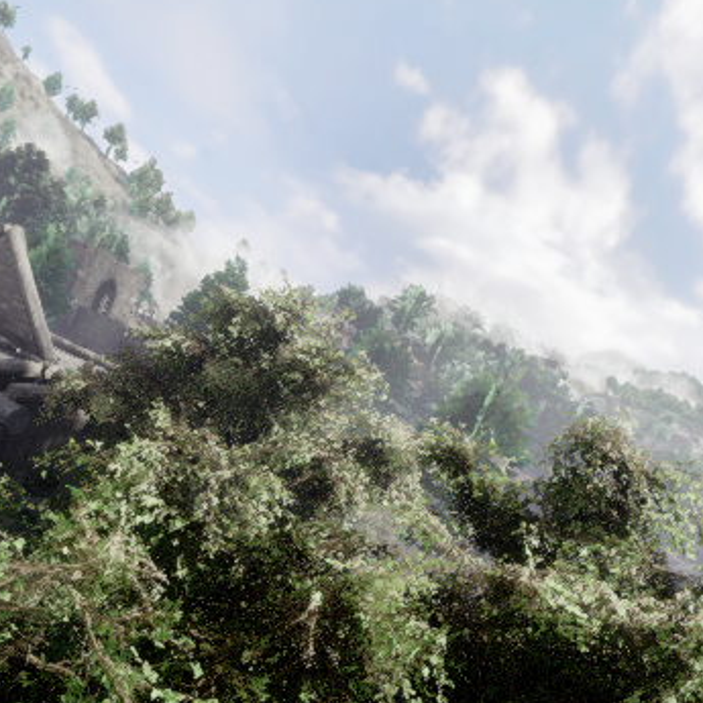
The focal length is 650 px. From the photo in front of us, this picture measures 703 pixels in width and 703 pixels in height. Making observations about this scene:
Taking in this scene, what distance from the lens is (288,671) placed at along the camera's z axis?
11.0ft

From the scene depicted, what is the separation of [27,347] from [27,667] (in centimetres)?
1615

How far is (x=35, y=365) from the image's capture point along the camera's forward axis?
1647 cm

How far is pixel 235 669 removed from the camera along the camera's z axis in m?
3.31

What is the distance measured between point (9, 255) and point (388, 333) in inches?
1196

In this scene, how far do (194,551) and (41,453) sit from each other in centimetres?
1326

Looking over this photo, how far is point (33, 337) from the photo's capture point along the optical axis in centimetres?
1734

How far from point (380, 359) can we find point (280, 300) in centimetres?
3348

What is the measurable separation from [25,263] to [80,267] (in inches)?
1277

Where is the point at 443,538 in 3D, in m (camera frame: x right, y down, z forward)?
(0.79, 1.64, 5.53)

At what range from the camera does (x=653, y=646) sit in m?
4.41

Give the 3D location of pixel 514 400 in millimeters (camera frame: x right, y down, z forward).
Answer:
(6925, 2289, 28731)

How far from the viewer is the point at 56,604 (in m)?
3.42

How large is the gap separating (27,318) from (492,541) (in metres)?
15.4

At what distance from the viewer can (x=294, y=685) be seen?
3394mm

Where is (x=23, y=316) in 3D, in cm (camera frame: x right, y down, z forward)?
(-923, -92, 1790)

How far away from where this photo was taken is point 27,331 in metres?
17.6
